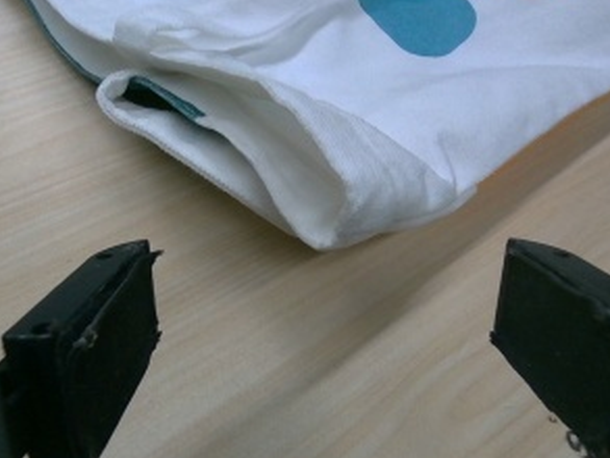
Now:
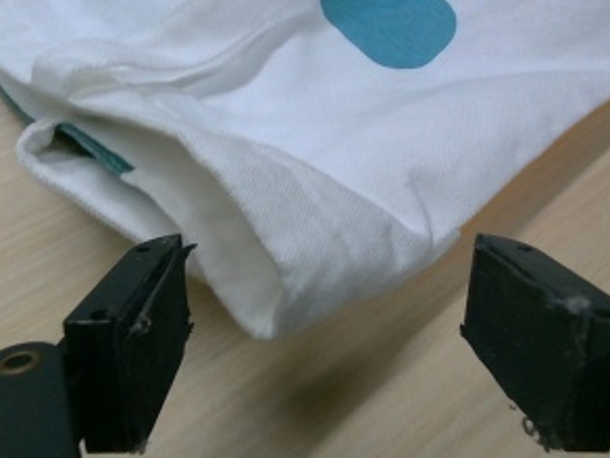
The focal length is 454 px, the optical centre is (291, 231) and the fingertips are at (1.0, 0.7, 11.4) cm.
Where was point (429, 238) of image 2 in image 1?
[454, 187]
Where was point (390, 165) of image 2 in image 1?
[422, 127]
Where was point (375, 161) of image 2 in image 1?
[409, 123]
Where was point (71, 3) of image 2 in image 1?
out of view
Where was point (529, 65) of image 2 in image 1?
[538, 60]
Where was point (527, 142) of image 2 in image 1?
[536, 120]
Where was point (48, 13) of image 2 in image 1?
out of view
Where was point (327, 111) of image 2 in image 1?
[360, 86]
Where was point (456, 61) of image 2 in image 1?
[475, 52]
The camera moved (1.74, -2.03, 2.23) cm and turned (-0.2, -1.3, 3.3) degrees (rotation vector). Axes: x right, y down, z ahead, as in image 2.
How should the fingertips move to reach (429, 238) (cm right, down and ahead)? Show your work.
Match in image 1: (454, 187)
Lens distortion: small
Without the rotation = (454, 187) rotated by (0.2, 1.3, -3.3) degrees = (463, 175)
Parallax in y = 175 - 238 = -63 px
Pixels from centre = 175 - 231 = -56 px
Depth = (focal length * move down - pixels from centre * move ahead) / parallax = (454 * (-2.03) - (-56) * 2.23) / (-63) = (-921.62 - (-124.88)) / (-63) = -796.74 / (-63) = 12.6 cm
Right of the camera = (x - centre x) * depth / focal length = (429 - 291) * 12.6 / 454 = 3.8 cm
Down from the camera = (y - centre y) * depth / focal length = (238 - 231) * 12.6 / 454 = 0.2 cm
From the fingertips = (right, down, depth) - fingertips = (3.8, 0.2, 12.6) - (1.0, 0.7, 11.4) = (2.8, -0.5, 1.2) cm
Between the fingers? maybe
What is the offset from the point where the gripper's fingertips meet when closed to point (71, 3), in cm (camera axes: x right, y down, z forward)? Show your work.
Match in image 1: out of view, so can't triangulate
Depth ≈ 20.4 cm
Right of the camera ≈ -10.0 cm
Down from the camera ≈ -10.4 cm
From the fingertips = (right, down, depth) - fingertips = (-10.0, -10.4, 20.4) - (1.0, 0.7, 11.4) = (-11.0, -11.1, 9.0) cm
Between the fingers? no
